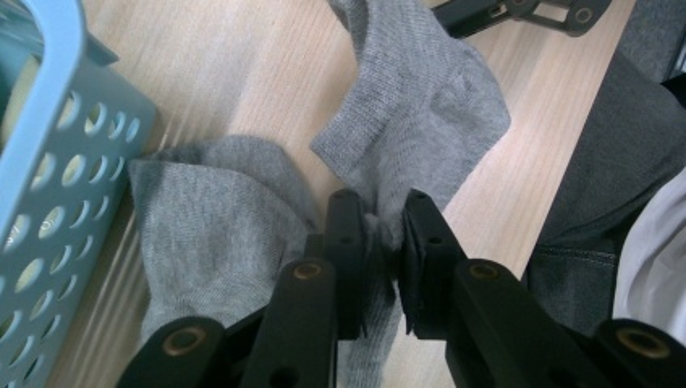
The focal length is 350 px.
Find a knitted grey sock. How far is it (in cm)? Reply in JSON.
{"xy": [222, 198], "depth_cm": 12.0}
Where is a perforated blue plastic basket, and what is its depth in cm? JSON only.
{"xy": [76, 144], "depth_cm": 8.9}
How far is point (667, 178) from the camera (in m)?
0.29
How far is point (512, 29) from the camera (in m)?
0.18
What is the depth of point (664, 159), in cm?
29.2
